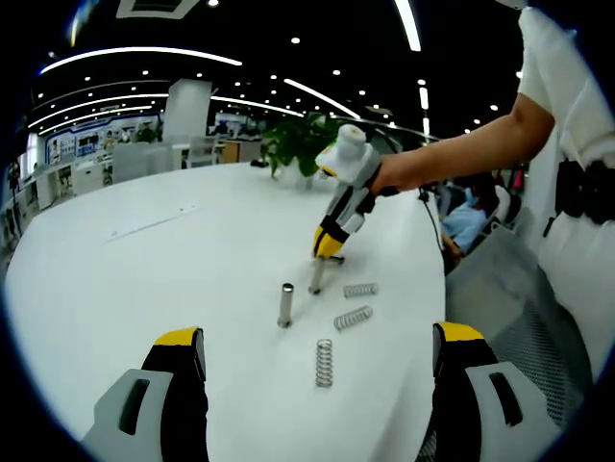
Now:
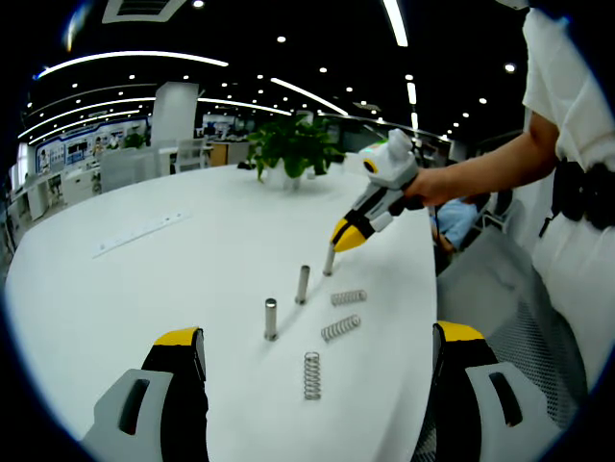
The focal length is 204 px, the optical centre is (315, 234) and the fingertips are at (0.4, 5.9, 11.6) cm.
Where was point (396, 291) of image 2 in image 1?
[405, 286]
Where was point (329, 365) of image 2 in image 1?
[340, 353]
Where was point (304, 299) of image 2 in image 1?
[318, 289]
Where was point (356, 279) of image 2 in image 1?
[367, 273]
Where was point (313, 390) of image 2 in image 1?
[325, 377]
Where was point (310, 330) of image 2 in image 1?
[324, 319]
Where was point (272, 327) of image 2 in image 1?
[286, 314]
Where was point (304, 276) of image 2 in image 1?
[318, 268]
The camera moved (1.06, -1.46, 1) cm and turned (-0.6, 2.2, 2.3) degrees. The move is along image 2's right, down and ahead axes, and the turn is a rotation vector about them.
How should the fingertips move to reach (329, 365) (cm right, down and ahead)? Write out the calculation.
Same point in image 1: (340, 353)
Lens distortion: too large to triangulate
Depth ≈ 19.0 cm
Right of the camera ≈ 1.5 cm
Down from the camera ≈ 14.3 cm
From the fingertips = (right, down, depth) - fingertips = (1.5, 14.3, 19.0) - (0.4, 5.9, 11.6) = (1.1, 8.4, 7.4) cm
Would the fingertips close on that exact spot? no
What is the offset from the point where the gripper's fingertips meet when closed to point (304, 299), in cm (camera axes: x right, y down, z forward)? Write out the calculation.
Same point in image 1: (318, 289)
Lens distortion: too large to triangulate
Depth ≈ 27.1 cm
Right of the camera ≈ -1.5 cm
Down from the camera ≈ 9.0 cm
From the fingertips = (right, down, depth) - fingertips = (-1.5, 9.0, 27.1) - (0.4, 5.9, 11.6) = (-1.9, 3.1, 15.5) cm
Would the fingertips close on that exact spot? no
